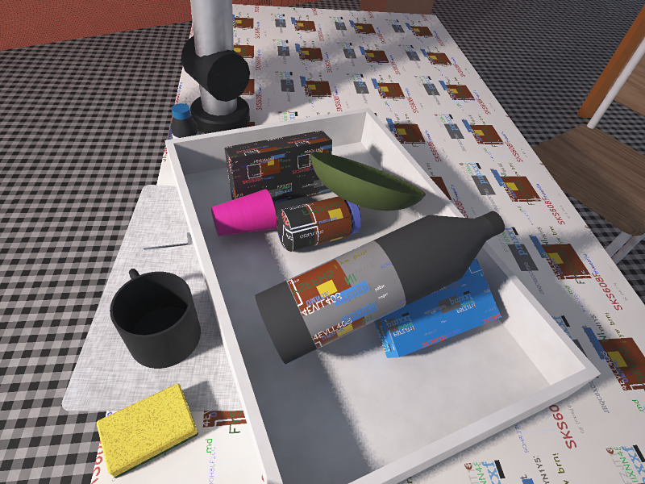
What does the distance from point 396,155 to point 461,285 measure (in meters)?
0.297

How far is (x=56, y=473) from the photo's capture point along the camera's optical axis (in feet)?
3.532

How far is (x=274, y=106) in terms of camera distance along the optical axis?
94.6cm

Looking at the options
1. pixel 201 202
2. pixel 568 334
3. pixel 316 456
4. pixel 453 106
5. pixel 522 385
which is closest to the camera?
pixel 316 456

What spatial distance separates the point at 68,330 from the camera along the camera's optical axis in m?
1.338

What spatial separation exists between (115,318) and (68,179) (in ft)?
5.268

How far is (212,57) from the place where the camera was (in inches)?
29.23

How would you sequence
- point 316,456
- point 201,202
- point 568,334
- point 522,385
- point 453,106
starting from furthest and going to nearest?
point 453,106 → point 201,202 → point 568,334 → point 522,385 → point 316,456

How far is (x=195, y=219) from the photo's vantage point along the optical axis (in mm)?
594

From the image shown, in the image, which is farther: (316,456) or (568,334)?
(568,334)

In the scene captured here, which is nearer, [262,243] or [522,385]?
[522,385]

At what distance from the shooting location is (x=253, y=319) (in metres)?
0.577

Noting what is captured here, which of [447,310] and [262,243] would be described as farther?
[262,243]

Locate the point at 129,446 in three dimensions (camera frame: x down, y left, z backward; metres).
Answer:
(0.218, 0.206, -0.439)

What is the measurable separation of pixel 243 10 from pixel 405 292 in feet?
3.894

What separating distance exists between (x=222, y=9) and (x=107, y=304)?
515 mm

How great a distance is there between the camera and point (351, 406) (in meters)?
0.511

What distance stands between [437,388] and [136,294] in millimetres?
406

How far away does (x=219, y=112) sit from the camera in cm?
83.6

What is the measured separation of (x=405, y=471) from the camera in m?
0.403

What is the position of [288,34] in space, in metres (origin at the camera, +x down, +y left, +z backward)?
(-0.607, 0.100, -1.203)

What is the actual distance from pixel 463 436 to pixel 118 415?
374 millimetres

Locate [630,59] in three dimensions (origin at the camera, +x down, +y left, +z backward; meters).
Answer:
(-0.618, -1.041, -1.394)
